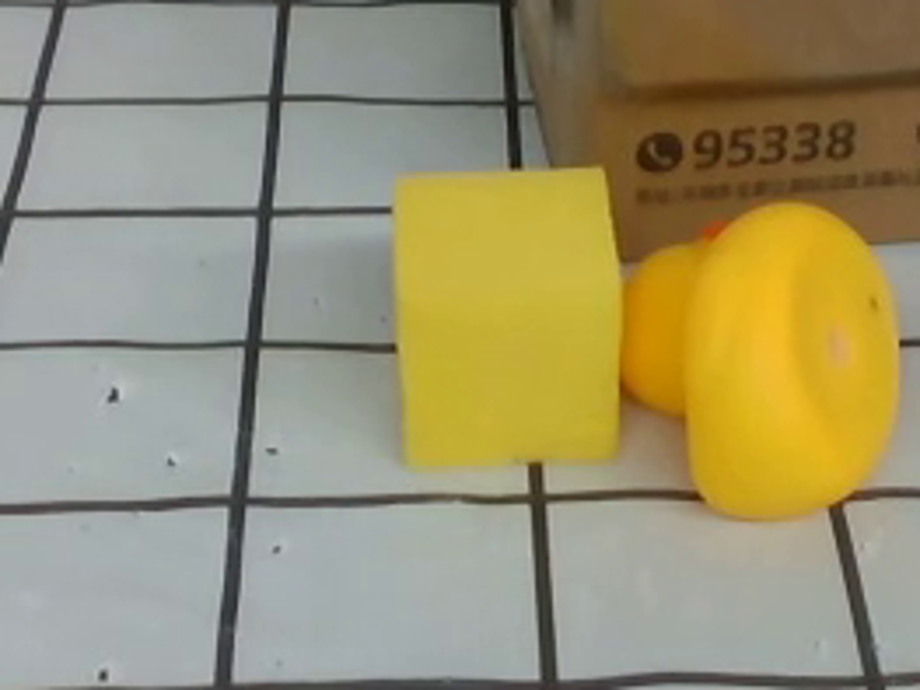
How long would a straight line from the yellow rounded plastic toy at (785, 359) to the yellow foam cube at (505, 316) be?

4.4 centimeters

Determine whether the yellow rounded plastic toy at (785, 359) is narrower than 2 centimeters. (Y/N)

N

Find the depth of the yellow foam cube at (505, 316).

32.8 centimeters

